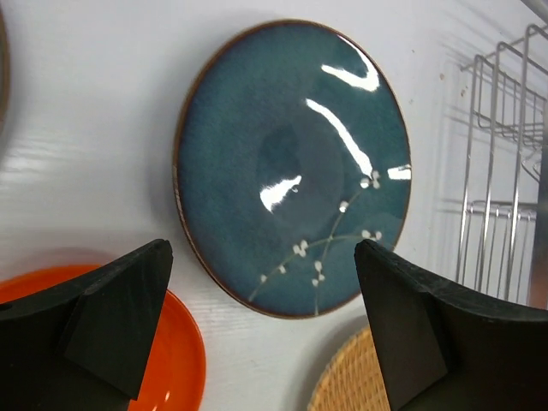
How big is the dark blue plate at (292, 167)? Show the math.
Actual size ≈ 20.5 cm
Edge pixels: (292, 20), (292, 317)
Size in the image = 317 − 20 = 297 px
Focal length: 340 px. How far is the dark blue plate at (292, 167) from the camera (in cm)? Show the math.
Distance = focal length × actual size / size in the image = 340 × 20.5 / 297 = 23.5 cm
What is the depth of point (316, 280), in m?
0.262
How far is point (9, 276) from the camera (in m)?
0.173
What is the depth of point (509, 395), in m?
0.058
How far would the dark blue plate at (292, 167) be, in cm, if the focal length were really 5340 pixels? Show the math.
Distance = focal length × actual size / size in the image = 5340 × 20.5 / 297 = 368.6 cm
